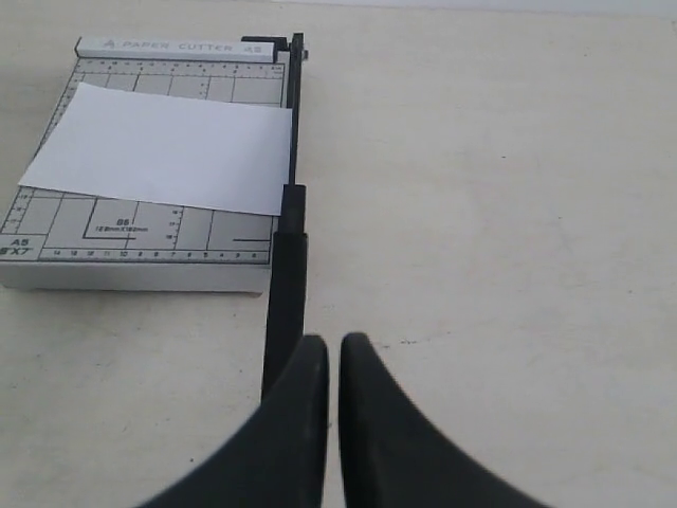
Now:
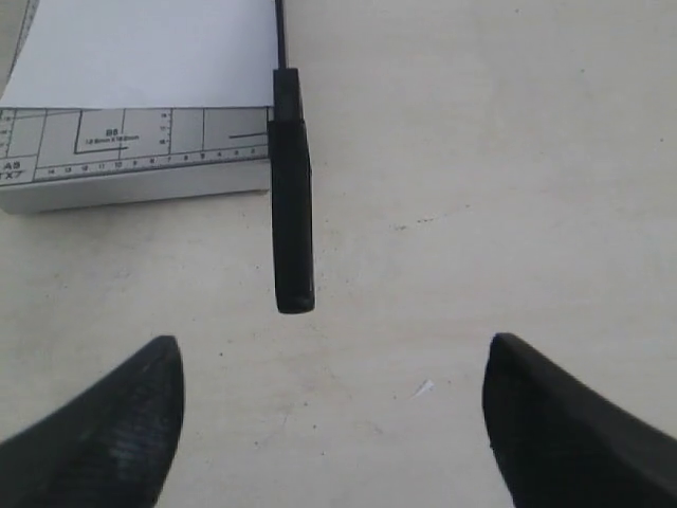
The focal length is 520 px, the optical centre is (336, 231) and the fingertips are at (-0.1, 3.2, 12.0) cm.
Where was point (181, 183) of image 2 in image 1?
[181, 278]
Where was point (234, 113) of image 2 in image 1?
[241, 218]
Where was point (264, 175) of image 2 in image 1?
[262, 279]
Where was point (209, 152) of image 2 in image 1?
[212, 252]
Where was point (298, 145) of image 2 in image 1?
[300, 257]
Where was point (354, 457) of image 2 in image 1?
out of view
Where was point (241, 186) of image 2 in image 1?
[237, 287]
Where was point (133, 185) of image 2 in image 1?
[134, 275]
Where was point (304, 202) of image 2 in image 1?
[299, 312]
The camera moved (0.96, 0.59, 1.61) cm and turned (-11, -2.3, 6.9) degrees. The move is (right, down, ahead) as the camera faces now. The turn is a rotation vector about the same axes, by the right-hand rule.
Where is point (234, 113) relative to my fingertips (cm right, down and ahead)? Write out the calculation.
Same point in image 1: (241, 218)
Lens distortion: small
Without the rotation = (241, 218) rotated by (11, 2.3, -6.9) degrees = (254, 128)
Disparity in x = 254 - 234 = 20 px
Pixels from centre = 254 - 336 = -82 px
Depth = (focal length * move right - pixels from centre * move ahead) / disparity = (520 * 0.96 - (-82) * 1.61) / 20 = (499.2 - (-132.02)) / 20 = 631.22 / 20 = 31.6 cm
Right of the camera = (x - centre x) * depth / focal length = (234 - 336) * 31.6 / 520 = -6.2 cm
Down from the camera = (y - centre y) * depth / focal length = (113 - 231) * 31.6 / 520 = -7.2 cm
Offset = (right, down, depth) - fingertips = (-6.2, -7.2, 31.6) - (-0.1, 3.2, 12.0) = (-6.1, -10.4, 19.6) cm
Between the fingers? no
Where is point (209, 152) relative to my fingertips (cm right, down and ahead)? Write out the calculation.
Same point in image 1: (212, 252)
Lens distortion: small
Without the rotation = (212, 252) rotated by (11, 2.3, -6.9) degrees = (230, 166)
Disparity in x = 230 - 209 = 21 px
Pixels from centre = 230 - 336 = -106 px
Depth = (focal length * move right - pixels from centre * move ahead) / disparity = (520 * 0.96 - (-106) * 1.61) / 21 = (499.2 - (-170.66)) / 21 = 669.86 / 21 = 31.9 cm
Right of the camera = (x - centre x) * depth / focal length = (209 - 336) * 31.9 / 520 = -7.8 cm
Down from the camera = (y - centre y) * depth / focal length = (152 - 231) * 31.9 / 520 = -4.8 cm
Offset = (right, down, depth) - fingertips = (-7.8, -4.8, 31.9) - (-0.1, 3.2, 12.0) = (-7.7, -8.0, 19.9) cm
Between the fingers? no
